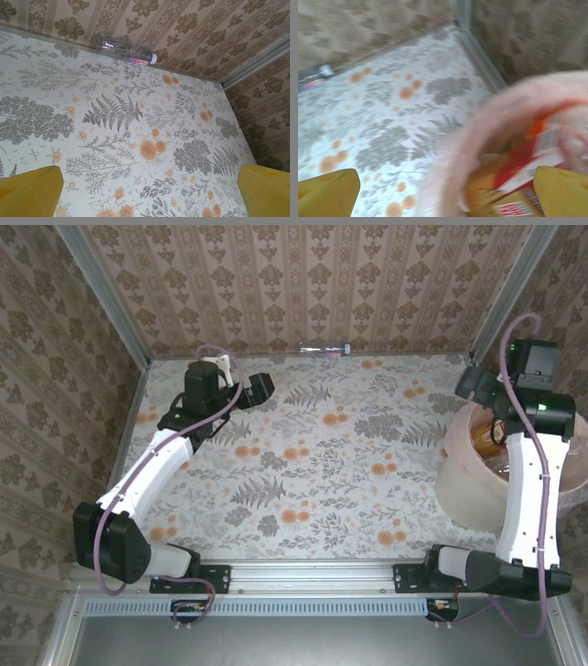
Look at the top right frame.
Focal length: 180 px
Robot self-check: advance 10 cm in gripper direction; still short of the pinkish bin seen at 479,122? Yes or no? no
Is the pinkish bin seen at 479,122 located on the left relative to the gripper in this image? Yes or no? no
